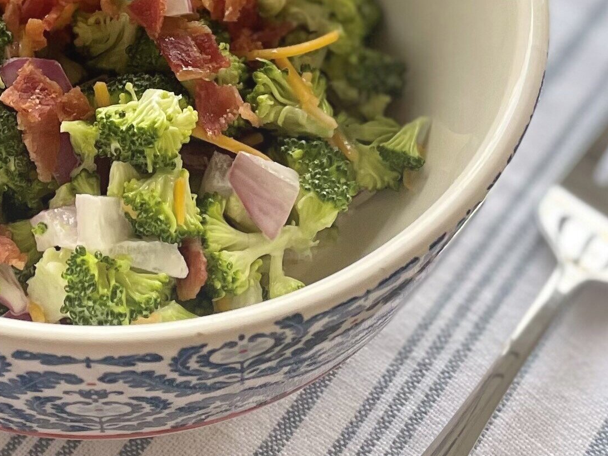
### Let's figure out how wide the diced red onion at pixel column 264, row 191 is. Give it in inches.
0.4 inches.

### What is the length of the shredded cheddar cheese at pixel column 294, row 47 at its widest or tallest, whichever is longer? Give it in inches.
0.6 inches.

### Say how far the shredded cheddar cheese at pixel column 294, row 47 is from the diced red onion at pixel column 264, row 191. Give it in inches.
1.1 inches.

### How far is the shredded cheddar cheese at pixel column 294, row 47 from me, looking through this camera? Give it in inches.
13.2 inches.

